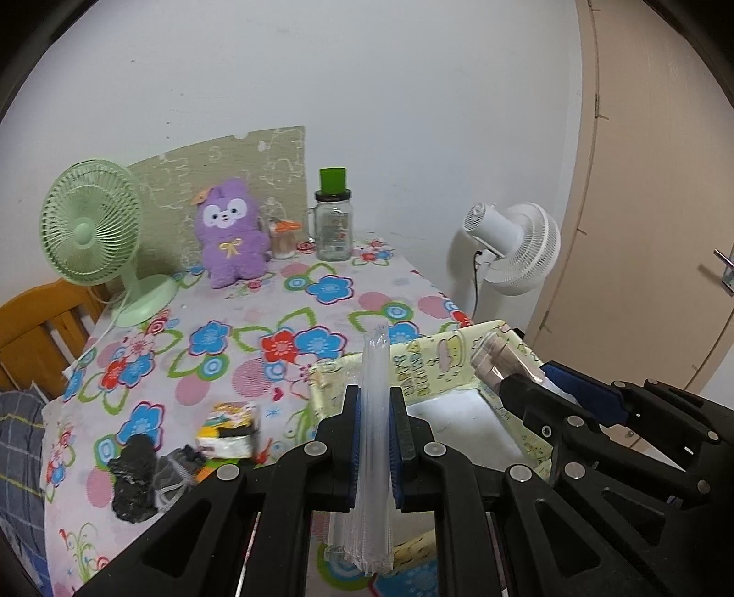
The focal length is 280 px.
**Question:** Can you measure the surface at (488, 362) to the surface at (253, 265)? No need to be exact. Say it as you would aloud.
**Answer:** Four hundred seventy-six millimetres.

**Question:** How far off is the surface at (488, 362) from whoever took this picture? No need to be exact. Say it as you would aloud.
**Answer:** One hundred thirty-two millimetres.

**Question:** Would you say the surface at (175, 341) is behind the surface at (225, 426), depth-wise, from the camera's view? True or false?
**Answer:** True.

